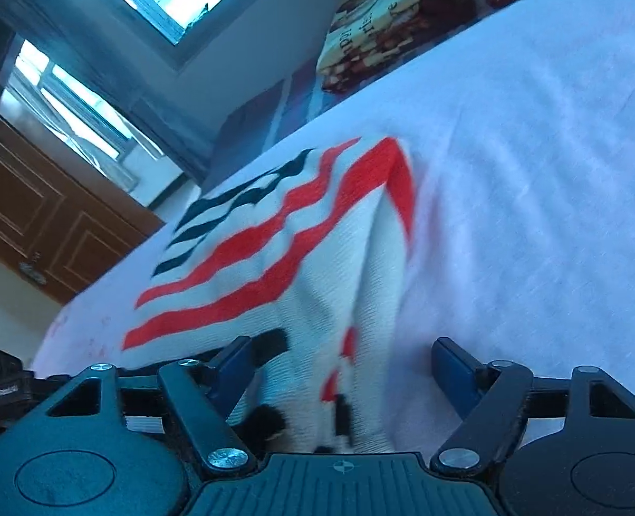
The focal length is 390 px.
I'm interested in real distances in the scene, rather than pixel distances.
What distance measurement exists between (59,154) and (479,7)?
2.498 metres

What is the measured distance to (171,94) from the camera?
69.26 inches

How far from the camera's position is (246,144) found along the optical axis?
142.7cm

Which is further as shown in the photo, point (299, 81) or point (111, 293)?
point (299, 81)

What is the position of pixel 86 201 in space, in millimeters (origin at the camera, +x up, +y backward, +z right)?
(353, -2197, -1490)

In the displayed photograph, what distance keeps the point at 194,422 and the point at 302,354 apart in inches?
3.47

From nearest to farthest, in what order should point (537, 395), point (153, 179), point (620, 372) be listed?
1. point (537, 395)
2. point (620, 372)
3. point (153, 179)

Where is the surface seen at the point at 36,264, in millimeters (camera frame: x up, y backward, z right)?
(-47, -1868, -1652)

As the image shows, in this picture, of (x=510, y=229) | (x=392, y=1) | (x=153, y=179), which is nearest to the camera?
(x=510, y=229)

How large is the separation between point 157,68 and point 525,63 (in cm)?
190.1

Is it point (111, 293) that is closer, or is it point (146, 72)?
point (111, 293)

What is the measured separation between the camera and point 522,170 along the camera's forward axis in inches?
6.78

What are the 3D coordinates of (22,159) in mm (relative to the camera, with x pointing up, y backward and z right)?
(599, -1894, -1867)

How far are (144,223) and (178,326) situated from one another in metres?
2.517

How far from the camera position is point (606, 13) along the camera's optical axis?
17.8 centimetres

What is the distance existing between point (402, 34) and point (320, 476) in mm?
1097

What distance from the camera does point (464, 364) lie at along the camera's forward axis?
11.1 centimetres

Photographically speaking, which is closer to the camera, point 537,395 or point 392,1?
point 537,395

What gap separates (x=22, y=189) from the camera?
6.126 feet

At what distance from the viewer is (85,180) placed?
2.236 m

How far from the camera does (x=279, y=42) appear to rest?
154.8 centimetres

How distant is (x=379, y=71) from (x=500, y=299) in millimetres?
1033

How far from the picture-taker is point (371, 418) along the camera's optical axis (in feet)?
0.486
